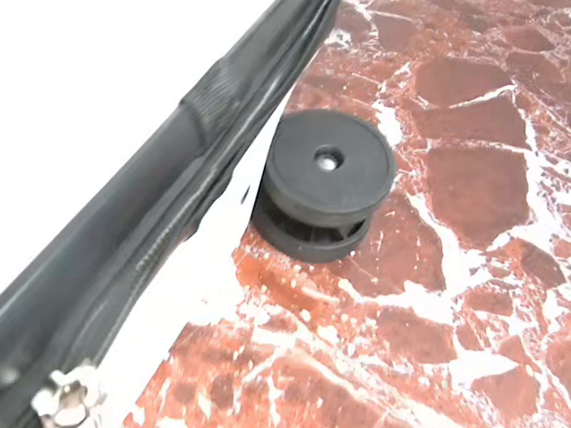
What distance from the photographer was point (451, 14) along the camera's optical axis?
49.1 centimetres

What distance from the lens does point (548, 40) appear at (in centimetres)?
48.1

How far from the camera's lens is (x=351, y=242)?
28.2 centimetres

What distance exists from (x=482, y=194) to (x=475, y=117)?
7.1cm

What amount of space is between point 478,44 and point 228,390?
1.117 feet

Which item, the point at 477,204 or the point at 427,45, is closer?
the point at 477,204

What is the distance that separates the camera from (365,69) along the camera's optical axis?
0.413 metres

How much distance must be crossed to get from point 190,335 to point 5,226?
0.160m

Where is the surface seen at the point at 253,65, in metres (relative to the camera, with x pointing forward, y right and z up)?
(0.162, -0.011, 0.040)

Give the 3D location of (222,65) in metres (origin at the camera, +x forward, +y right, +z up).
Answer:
(0.147, -0.018, 0.038)

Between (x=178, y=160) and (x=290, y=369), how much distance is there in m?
0.132

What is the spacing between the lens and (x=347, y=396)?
0.761 feet

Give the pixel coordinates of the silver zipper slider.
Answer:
(67, 400)

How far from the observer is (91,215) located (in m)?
0.100

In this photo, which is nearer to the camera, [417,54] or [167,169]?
[167,169]

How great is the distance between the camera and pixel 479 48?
45.8cm

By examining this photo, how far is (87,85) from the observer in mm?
93

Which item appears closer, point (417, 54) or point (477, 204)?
point (477, 204)
